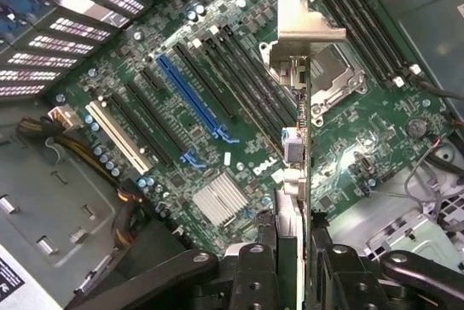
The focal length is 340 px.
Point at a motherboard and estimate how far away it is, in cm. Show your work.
Location: (182, 109)
Edges: (143, 190), (378, 1)
Size in the image = √((378 − 143)² + (190 − 1)²) = 302 px
True size ≈ 30.3 cm
Depth = focal length × true size ÷ size in the image = 340 × 30.3 ÷ 302 = 34.1 cm
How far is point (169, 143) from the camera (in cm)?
34.2
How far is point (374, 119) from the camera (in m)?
0.349
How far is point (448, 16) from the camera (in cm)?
25.6
